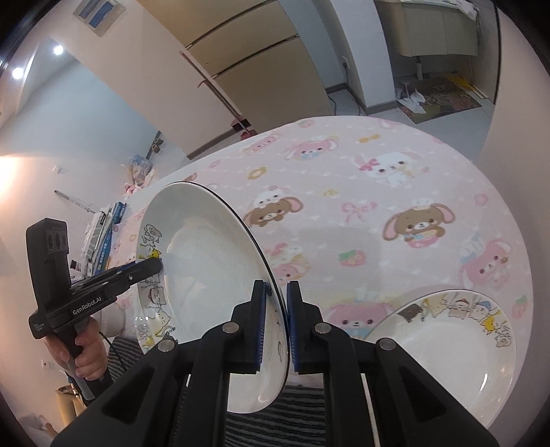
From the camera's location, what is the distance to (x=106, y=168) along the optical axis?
204.7 cm

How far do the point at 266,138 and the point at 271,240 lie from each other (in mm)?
224

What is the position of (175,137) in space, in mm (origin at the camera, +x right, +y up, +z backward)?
(-949, 907, -1711)

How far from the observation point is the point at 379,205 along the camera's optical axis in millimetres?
240

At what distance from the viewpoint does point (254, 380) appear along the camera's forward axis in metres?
0.125

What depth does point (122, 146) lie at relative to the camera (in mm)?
2304

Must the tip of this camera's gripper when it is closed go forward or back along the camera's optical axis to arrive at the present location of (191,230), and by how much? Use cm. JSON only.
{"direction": "forward", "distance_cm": 4.4}

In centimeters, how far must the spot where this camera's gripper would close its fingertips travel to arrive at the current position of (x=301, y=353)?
6.3

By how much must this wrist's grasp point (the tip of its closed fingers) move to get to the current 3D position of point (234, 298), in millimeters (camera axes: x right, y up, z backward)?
(-31, -13, -22)

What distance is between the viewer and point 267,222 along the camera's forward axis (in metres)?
0.308

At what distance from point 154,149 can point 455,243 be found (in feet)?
11.753

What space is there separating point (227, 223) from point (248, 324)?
2.90 inches

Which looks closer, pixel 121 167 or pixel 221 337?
pixel 221 337

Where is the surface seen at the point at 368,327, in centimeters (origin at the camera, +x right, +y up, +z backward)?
(10.0, -10.1, -19.3)

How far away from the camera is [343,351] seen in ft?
0.205

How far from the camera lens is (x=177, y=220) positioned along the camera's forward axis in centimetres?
17.9

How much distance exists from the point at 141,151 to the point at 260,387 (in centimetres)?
356.6

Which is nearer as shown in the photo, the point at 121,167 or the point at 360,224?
the point at 360,224

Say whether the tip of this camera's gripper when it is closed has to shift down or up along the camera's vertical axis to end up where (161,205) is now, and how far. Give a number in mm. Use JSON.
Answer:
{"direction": "up", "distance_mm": 61}

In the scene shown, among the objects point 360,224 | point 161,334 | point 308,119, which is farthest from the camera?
point 308,119

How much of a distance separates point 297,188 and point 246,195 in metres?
0.092

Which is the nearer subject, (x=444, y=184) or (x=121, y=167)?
(x=444, y=184)

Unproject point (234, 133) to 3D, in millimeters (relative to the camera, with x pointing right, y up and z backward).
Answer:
(-356, 874, -1702)

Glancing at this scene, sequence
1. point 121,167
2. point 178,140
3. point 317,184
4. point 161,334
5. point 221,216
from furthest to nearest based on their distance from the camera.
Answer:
1. point 121,167
2. point 178,140
3. point 317,184
4. point 161,334
5. point 221,216

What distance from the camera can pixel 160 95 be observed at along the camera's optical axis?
1.280 m

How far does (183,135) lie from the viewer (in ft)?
5.607

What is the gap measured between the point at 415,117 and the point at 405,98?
0.726 feet
